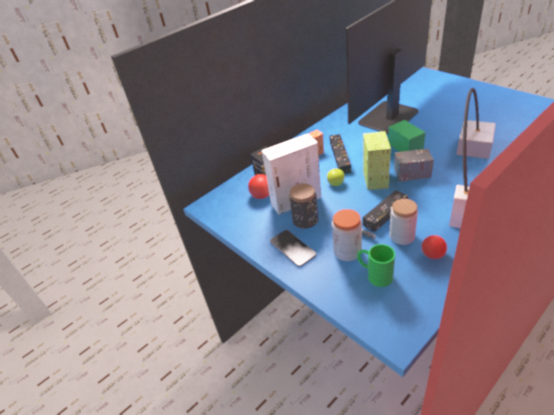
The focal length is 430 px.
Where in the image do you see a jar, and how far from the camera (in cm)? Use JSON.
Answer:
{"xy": [346, 234], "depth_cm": 115.2}

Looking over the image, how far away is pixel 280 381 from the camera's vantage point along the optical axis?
1.973 m

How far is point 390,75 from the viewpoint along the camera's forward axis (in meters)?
1.618

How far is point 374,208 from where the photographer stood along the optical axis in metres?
1.324

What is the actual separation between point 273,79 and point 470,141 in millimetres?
743

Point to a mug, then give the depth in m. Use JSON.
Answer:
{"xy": [379, 270], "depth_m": 1.104}

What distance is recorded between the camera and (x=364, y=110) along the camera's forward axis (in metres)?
1.597

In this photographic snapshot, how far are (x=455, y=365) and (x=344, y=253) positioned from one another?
0.397 m

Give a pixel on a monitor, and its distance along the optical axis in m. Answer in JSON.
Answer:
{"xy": [385, 61], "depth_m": 1.577}

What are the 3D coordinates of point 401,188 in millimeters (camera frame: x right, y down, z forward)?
(412, -65, 1435)

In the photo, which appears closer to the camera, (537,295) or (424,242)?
(424,242)

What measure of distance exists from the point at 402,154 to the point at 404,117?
35.8 centimetres

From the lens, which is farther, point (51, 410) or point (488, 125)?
point (51, 410)

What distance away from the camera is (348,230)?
3.759 ft

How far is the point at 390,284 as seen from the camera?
1151 millimetres

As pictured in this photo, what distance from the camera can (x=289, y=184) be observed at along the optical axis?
135.6 centimetres

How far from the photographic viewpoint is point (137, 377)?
6.819 ft

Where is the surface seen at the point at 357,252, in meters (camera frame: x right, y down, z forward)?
(0.223, 0.124, 1.207)

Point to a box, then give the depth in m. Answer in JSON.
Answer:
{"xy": [382, 212], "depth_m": 1.309}

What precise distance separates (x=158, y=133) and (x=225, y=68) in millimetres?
320

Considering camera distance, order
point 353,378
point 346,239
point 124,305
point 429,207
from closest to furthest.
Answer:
point 346,239 < point 429,207 < point 353,378 < point 124,305
